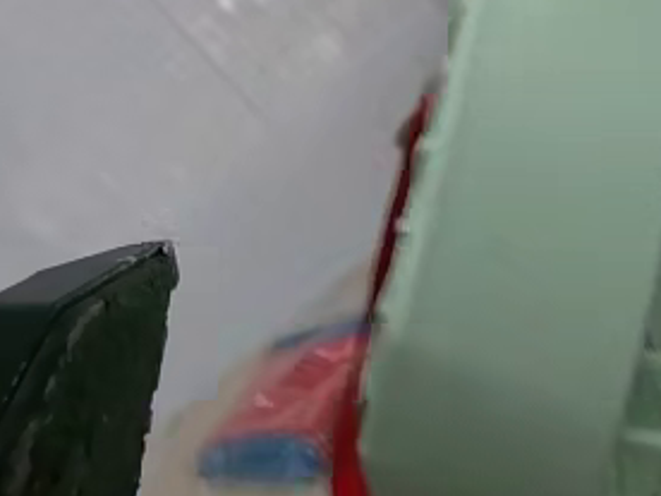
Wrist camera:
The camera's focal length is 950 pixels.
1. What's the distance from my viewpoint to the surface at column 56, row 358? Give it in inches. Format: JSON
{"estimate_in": 2.9}
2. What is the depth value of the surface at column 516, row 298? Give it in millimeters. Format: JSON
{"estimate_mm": 94}
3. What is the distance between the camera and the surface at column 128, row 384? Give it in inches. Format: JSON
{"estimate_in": 3.5}
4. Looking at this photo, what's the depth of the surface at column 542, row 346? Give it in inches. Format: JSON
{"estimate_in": 3.7}
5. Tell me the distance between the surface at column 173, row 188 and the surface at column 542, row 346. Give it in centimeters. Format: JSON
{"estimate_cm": 78.8}
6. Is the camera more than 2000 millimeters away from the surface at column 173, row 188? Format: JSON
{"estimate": false}
